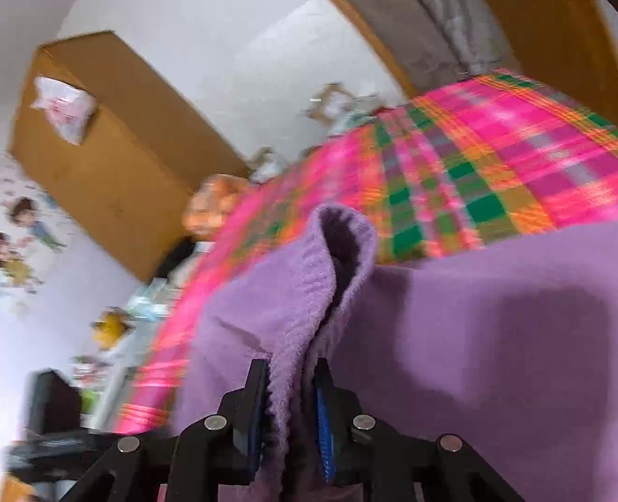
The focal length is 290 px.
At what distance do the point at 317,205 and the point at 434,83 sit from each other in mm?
1520

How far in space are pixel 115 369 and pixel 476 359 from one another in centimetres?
130.4

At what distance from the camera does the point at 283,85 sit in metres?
1.30

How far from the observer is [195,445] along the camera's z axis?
0.190 feet

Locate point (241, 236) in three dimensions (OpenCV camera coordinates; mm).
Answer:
(-123, -28, 522)

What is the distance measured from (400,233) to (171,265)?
867 mm

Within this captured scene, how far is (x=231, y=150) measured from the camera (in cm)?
153.1

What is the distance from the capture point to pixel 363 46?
1.10m

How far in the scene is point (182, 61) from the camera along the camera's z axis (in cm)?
121.6

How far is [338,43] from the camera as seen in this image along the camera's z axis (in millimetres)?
1117

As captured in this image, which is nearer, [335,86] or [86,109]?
[86,109]

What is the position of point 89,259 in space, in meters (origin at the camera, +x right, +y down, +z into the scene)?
(-1.297, 0.006, 1.345)

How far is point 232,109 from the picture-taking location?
1.41m

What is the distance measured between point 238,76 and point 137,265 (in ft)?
3.97

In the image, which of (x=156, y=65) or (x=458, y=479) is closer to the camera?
(x=458, y=479)

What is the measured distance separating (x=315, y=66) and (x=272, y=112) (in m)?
0.34

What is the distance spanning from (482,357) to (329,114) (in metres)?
1.32

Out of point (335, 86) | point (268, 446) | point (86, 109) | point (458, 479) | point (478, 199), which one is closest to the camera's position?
point (458, 479)

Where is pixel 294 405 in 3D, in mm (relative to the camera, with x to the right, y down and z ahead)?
(-5, 56, 94)

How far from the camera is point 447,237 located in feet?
0.67

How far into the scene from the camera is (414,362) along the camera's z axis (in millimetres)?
133

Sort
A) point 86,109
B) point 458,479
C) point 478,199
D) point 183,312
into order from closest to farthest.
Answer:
point 458,479, point 478,199, point 183,312, point 86,109

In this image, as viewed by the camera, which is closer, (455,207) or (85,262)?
(455,207)
